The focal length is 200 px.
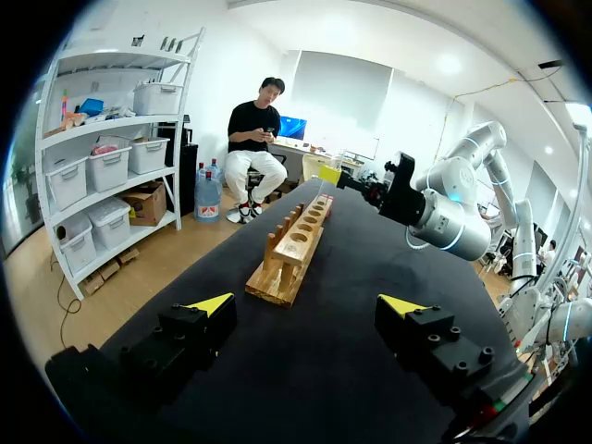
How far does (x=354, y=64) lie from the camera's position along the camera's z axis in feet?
7.034

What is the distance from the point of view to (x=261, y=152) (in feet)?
5.284

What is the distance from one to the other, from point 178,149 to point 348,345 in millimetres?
1609

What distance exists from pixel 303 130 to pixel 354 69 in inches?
51.98

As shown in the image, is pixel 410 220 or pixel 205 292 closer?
pixel 205 292

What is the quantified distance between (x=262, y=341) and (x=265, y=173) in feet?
5.130

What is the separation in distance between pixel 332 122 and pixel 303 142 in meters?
0.542

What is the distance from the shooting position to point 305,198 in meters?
0.661

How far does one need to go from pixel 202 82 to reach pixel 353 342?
2377 mm

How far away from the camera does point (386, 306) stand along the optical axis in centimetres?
9.2

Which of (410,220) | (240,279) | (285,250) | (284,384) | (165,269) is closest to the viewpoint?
(284,384)

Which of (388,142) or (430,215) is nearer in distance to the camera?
(430,215)

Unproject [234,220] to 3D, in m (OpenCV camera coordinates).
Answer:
(-0.701, -0.054, 1.849)

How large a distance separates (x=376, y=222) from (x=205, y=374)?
0.603 meters

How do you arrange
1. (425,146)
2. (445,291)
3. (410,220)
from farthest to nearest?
(425,146)
(445,291)
(410,220)

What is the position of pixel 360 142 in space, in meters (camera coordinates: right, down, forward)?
(0.806, -1.216, 2.593)

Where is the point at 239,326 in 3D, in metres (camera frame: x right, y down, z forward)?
(-0.078, 0.118, 0.200)

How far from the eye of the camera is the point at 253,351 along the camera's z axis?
17.5cm

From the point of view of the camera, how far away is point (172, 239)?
1.384m

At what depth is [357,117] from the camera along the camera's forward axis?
8.146 feet

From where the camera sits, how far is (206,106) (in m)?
1.685

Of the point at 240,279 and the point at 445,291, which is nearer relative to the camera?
the point at 240,279

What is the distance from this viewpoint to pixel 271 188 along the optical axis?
1686mm
